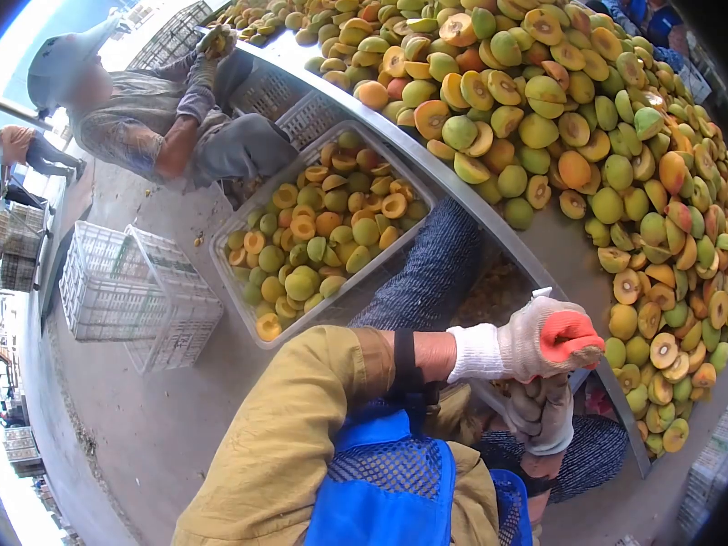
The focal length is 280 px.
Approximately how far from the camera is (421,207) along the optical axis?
0.606 metres

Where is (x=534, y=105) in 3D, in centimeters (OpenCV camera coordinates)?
(24.6, -24.1, 29.0)

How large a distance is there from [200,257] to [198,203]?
264 mm

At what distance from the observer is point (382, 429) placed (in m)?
0.268

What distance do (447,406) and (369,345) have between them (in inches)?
8.37

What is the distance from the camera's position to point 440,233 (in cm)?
41.7

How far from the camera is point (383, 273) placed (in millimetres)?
692

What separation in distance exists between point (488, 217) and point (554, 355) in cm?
21.1

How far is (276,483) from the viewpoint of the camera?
0.445 feet

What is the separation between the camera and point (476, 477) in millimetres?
239

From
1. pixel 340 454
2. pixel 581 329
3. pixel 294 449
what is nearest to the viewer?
pixel 294 449

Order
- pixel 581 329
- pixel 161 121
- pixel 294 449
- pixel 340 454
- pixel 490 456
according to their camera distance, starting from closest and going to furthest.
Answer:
pixel 294 449, pixel 581 329, pixel 340 454, pixel 490 456, pixel 161 121

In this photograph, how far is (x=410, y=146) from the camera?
39.9cm

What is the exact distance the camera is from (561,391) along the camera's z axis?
224 mm

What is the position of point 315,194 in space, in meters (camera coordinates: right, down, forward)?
(-0.116, -0.193, 0.656)

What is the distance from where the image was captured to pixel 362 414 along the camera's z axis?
293 mm

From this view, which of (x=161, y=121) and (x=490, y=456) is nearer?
(x=490, y=456)

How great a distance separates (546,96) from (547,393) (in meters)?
0.377

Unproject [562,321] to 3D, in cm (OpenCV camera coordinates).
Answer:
(18.9, 4.3, 21.3)

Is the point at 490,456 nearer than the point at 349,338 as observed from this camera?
No

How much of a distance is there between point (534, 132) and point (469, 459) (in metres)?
0.440

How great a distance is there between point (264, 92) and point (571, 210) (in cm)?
108.2

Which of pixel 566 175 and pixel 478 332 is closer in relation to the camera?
pixel 478 332
